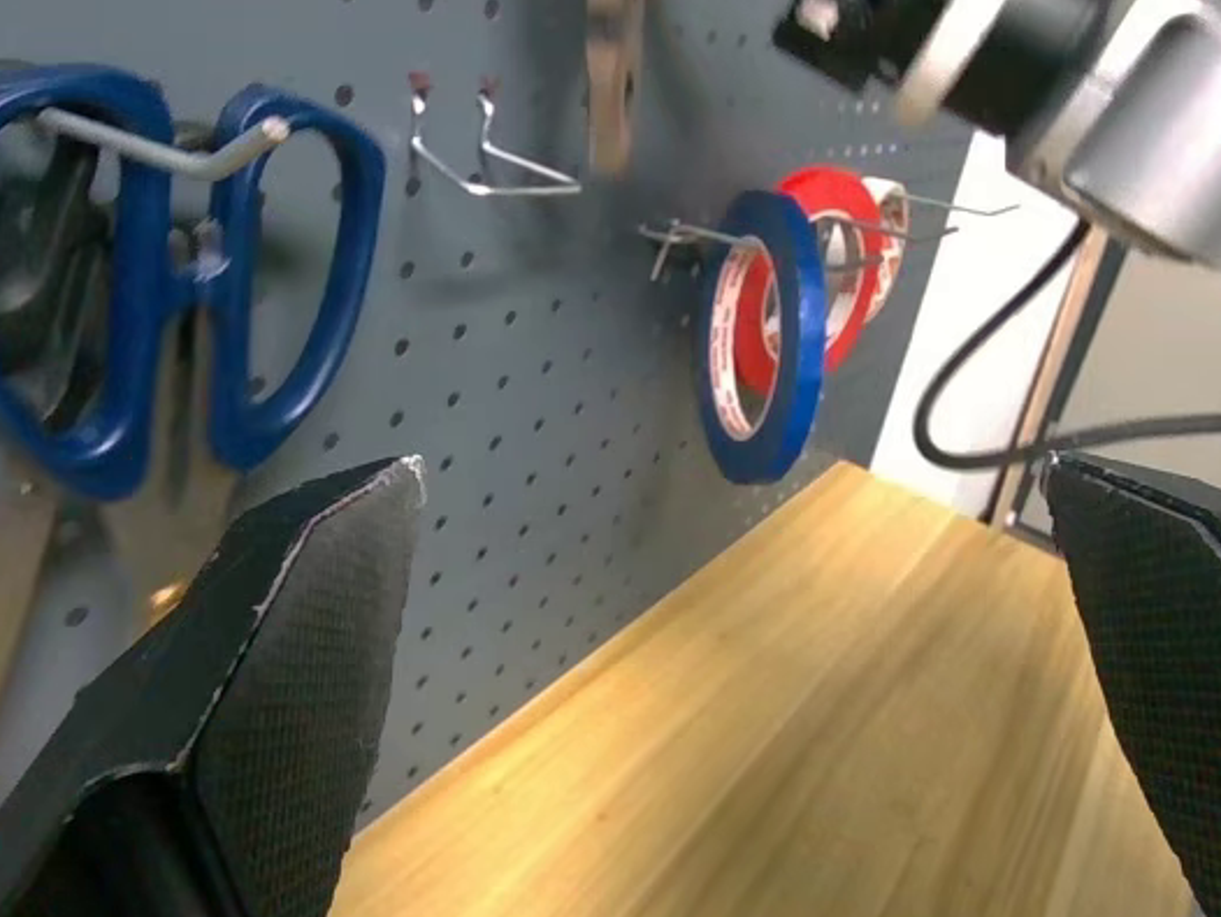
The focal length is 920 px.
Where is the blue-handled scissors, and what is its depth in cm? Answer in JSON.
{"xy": [98, 460], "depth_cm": 17.0}
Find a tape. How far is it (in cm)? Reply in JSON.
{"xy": [769, 456], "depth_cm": 34.0}
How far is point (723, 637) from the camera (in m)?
0.49
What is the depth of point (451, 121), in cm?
24.9
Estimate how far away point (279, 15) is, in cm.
20.0
